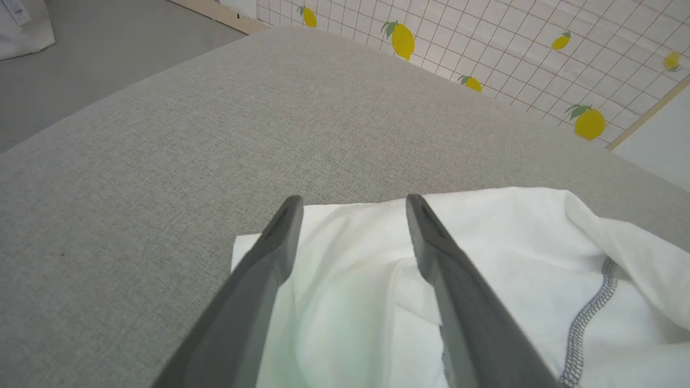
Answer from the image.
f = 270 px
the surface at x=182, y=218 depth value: 17 cm.
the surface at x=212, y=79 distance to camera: 27 cm.
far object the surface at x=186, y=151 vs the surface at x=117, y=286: The surface at x=186, y=151.
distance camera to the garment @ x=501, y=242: 18 cm.
